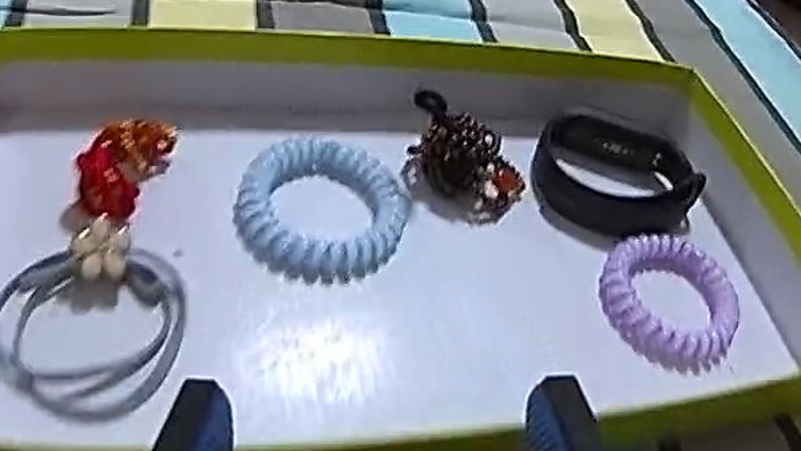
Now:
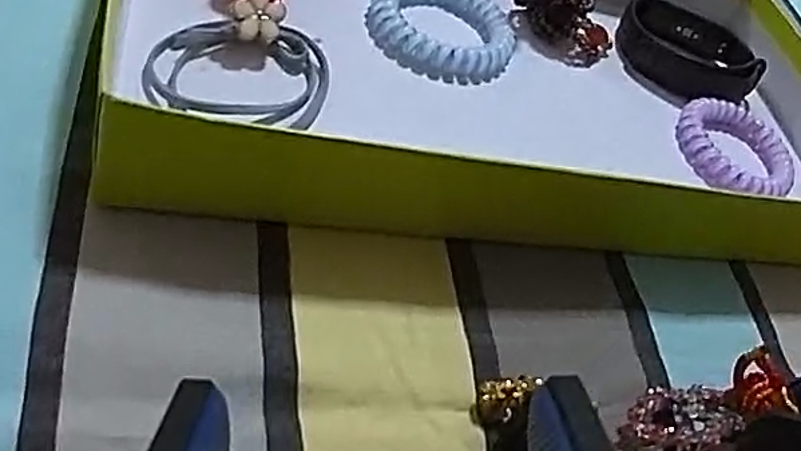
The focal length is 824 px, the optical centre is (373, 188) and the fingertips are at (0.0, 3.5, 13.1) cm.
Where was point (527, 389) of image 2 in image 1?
out of view
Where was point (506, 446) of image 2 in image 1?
out of view
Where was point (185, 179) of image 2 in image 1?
out of view
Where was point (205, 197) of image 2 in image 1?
out of view
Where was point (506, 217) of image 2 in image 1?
out of view
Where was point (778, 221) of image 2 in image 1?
[710, 408]
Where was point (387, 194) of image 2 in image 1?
out of view
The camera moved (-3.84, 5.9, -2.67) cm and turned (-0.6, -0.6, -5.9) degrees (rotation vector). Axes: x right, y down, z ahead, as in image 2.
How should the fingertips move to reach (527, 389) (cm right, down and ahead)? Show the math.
Match in image 1: out of view, so can't triangulate
Depth ≈ 18.9 cm
Right of the camera ≈ 3.7 cm
Down from the camera ≈ 4.8 cm
Offset = (right, down, depth) - fingertips = (3.7, 4.8, 18.9) - (0.0, 3.5, 13.1) = (3.7, 1.3, 5.8) cm
If I closed now, would that point be between the fingertips? no
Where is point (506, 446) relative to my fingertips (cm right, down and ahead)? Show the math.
Match in image 1: out of view, so can't triangulate
Depth ≈ 18.4 cm
Right of the camera ≈ 3.1 cm
Down from the camera ≈ 6.0 cm
Offset = (right, down, depth) - fingertips = (3.1, 6.0, 18.4) - (0.0, 3.5, 13.1) = (3.1, 2.5, 5.3) cm
If I closed now, would that point be between the fingertips? no
